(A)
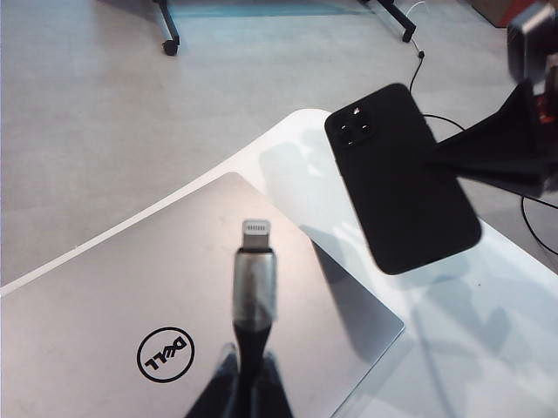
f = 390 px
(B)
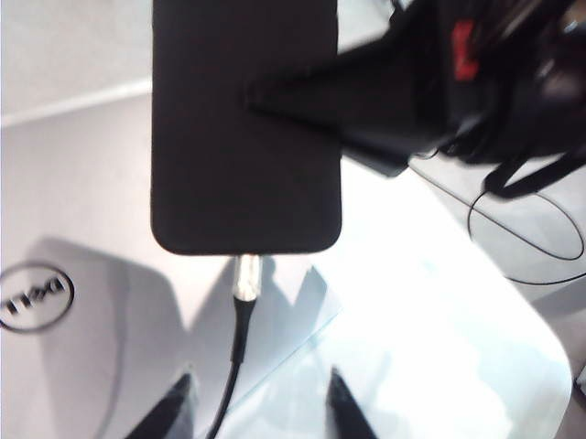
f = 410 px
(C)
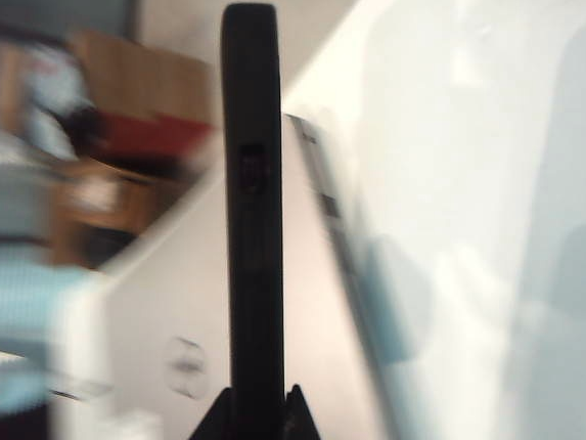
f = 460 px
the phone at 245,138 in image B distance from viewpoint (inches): 6.6
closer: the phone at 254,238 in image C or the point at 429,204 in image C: phone at 254,238 in image C
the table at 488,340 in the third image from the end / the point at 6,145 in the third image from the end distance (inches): 56.7
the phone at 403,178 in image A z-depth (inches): 12.2
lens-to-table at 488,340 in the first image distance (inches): 14.4
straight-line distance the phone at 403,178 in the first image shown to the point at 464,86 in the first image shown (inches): 76.2
